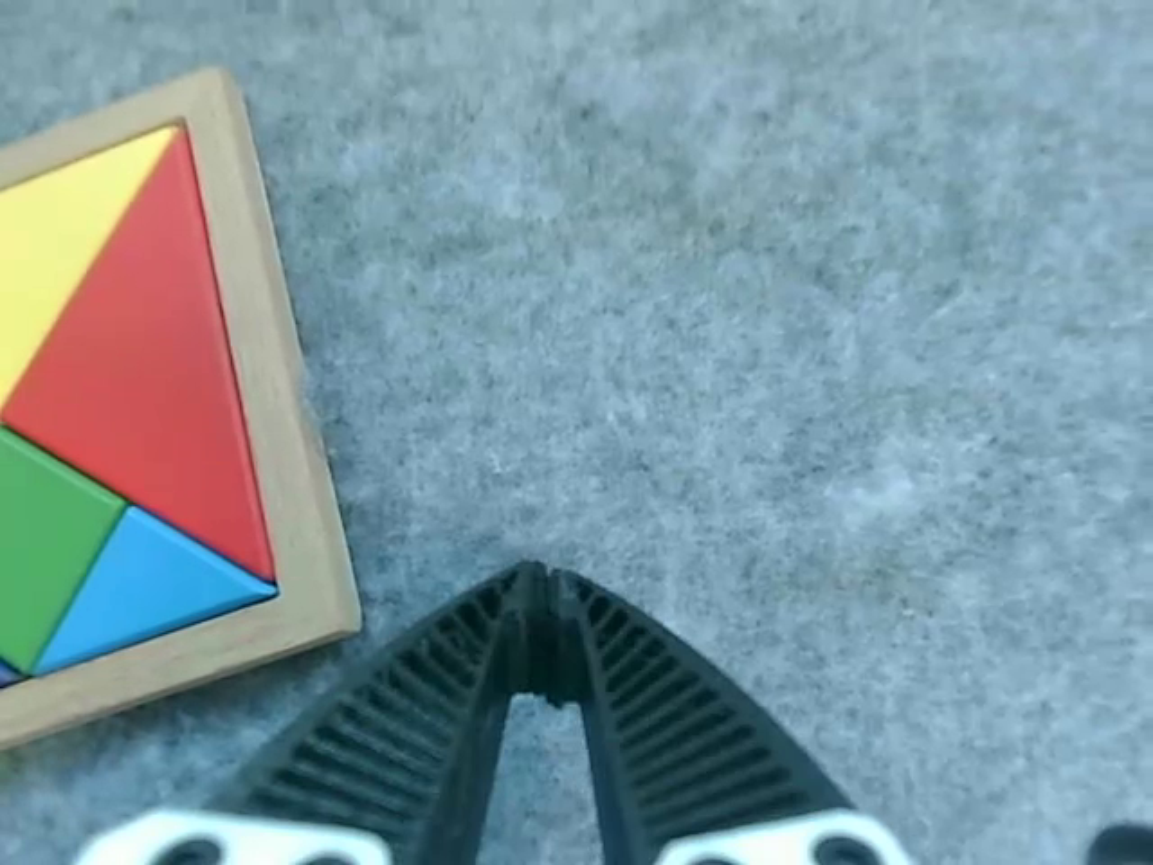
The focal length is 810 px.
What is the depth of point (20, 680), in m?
0.15
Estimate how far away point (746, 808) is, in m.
0.08
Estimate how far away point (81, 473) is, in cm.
15.3
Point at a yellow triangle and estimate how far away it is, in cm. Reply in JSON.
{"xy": [62, 215], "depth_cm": 16.8}
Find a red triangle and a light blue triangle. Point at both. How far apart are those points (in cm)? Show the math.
Red triangle: pixel (127, 395), depth ≈ 15.5 cm
Light blue triangle: pixel (154, 584), depth ≈ 14.6 cm
Gap in the image plane ≈ 3.6 cm
Depth gap = 15.5 - 14.6 = 0.9 cm
Distance = sqrt(gap in the image plane^2 + depth gap^2) = sqrt(3.6^2 + 0.9^2) = 3.7 cm
